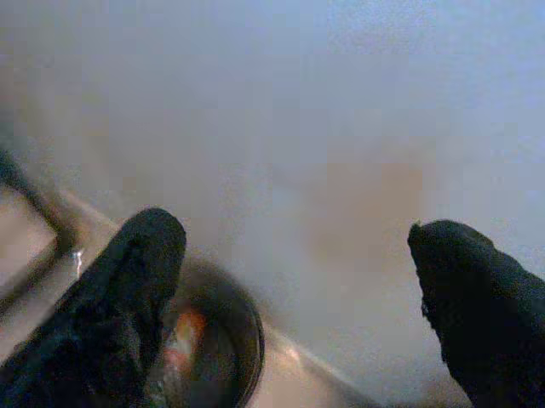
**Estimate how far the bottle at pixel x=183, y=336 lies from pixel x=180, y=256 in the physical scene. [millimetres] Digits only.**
611

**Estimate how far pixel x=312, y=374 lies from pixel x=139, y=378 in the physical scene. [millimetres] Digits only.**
658

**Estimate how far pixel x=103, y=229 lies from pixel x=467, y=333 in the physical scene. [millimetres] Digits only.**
763

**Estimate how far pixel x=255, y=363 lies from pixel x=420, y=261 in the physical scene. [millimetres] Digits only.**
489

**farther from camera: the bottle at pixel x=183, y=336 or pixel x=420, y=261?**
bottle at pixel x=183, y=336

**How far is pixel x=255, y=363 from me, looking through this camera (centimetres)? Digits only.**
52.3

